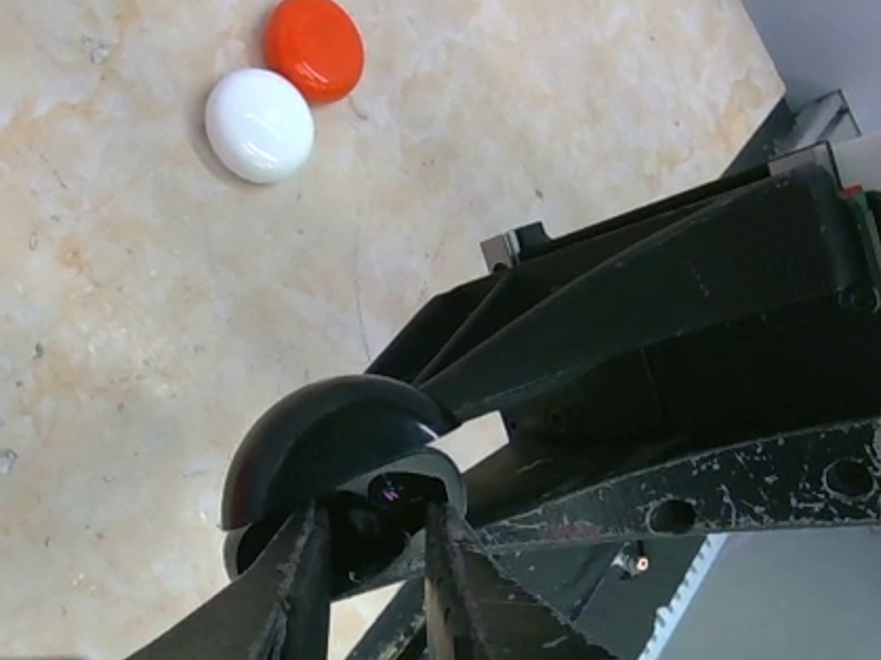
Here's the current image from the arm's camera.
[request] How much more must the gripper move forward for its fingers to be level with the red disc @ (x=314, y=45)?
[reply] 0.286 m
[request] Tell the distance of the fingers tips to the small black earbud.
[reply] 0.006 m
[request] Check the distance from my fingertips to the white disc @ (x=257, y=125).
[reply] 0.253 m
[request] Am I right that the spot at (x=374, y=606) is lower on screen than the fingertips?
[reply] Yep
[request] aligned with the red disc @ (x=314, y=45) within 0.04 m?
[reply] Nope
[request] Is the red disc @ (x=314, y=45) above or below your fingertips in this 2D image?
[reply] Above
